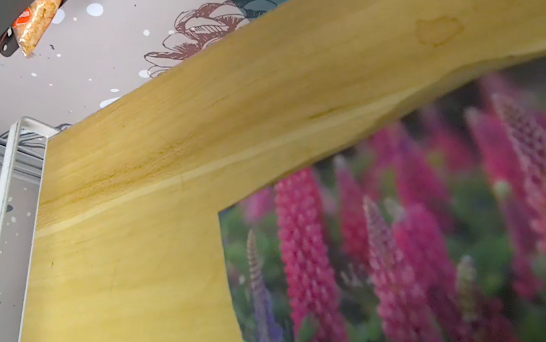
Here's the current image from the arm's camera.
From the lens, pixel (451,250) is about 11 cm away.
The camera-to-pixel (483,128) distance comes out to 11 cm.
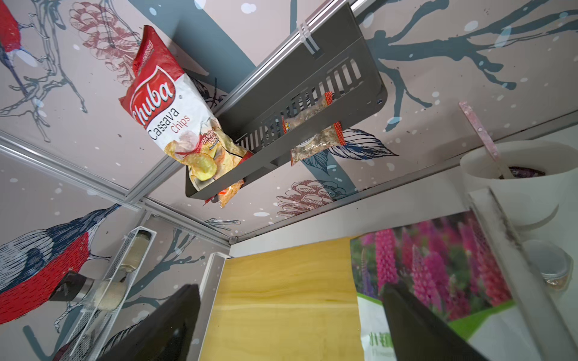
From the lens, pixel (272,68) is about 32 cm away.
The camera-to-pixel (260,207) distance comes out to 76 cm.
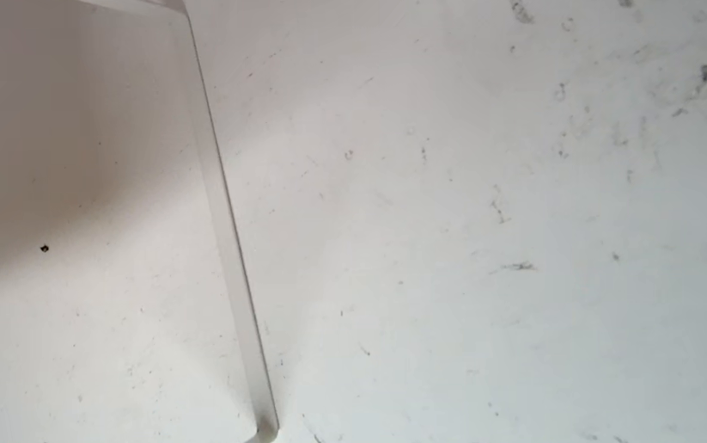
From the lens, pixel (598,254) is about 23 cm away.
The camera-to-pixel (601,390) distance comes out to 24 cm.
